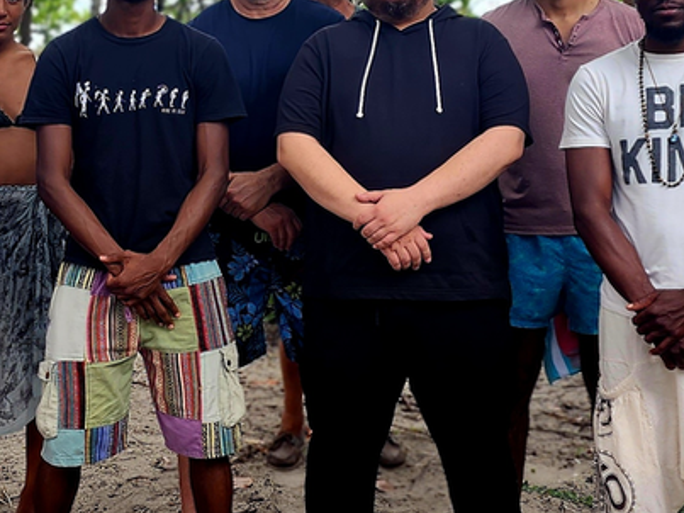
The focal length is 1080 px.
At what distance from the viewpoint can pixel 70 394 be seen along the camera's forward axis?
3.34 m

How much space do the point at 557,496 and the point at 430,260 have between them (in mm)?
1901

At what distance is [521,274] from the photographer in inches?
142

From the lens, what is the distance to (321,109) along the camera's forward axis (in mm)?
3238

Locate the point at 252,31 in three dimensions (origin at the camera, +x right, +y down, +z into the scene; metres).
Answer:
(-0.33, -0.84, 3.99)

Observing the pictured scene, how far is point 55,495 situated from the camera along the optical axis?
11.2ft

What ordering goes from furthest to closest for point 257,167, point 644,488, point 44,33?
point 44,33 > point 257,167 > point 644,488

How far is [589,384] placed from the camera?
3933 mm

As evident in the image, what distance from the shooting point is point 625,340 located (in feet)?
9.58

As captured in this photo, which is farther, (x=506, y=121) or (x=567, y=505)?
(x=567, y=505)

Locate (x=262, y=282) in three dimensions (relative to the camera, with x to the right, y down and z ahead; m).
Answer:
(-0.30, 0.10, 4.10)

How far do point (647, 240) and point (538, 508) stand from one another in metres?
1.86

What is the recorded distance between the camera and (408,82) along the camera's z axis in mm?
3182

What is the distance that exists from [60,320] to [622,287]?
168 centimetres

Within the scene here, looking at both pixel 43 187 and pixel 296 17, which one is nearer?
pixel 43 187

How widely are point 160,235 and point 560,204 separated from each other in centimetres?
131

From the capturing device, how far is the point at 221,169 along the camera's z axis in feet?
11.0

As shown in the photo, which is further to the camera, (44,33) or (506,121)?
(44,33)

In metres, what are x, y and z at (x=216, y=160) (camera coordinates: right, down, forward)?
(-0.39, -0.30, 3.36)

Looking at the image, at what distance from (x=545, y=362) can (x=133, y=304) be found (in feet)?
4.86

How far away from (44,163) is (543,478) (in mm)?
2648

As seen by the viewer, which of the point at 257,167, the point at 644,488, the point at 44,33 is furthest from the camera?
the point at 44,33

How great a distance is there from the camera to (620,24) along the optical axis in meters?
3.65
